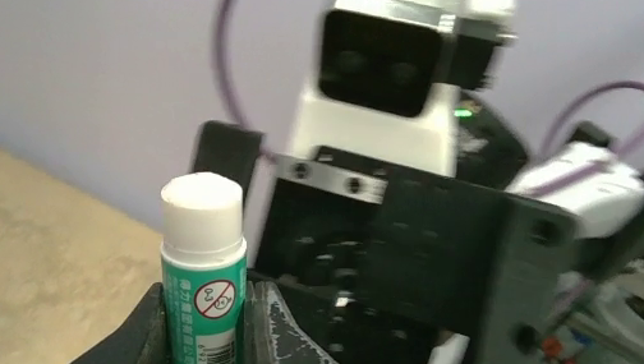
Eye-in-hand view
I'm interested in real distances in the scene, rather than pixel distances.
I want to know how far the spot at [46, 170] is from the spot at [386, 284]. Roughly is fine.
Roughly 73cm.

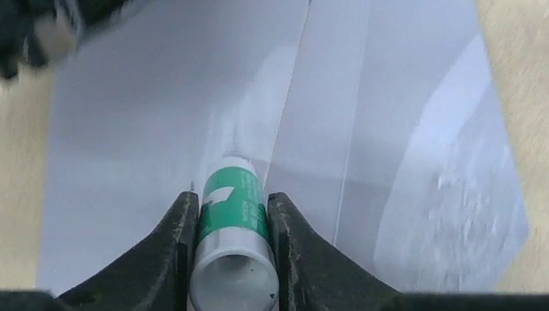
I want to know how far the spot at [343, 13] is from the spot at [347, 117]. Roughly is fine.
Roughly 4cm.

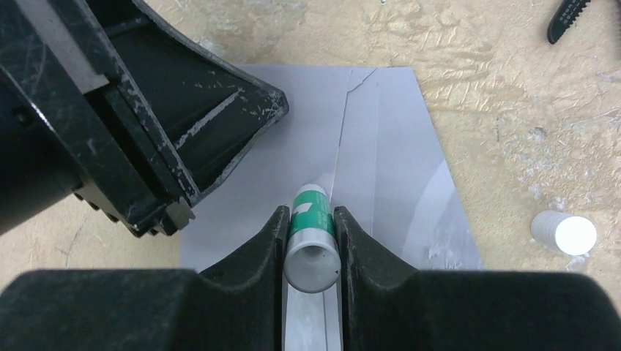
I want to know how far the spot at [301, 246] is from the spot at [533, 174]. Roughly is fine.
Roughly 15cm.

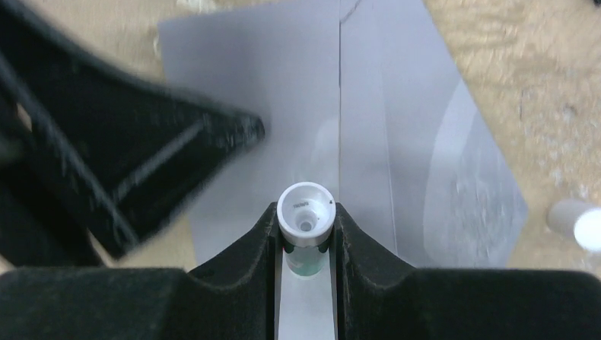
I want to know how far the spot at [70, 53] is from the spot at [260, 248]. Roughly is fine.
Roughly 8cm.

